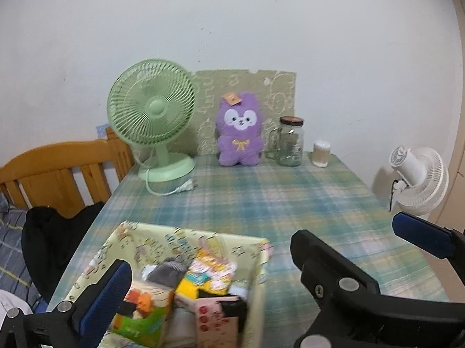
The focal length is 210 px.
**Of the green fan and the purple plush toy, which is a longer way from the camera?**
the purple plush toy

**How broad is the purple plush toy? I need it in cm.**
roughly 12.5 centimeters

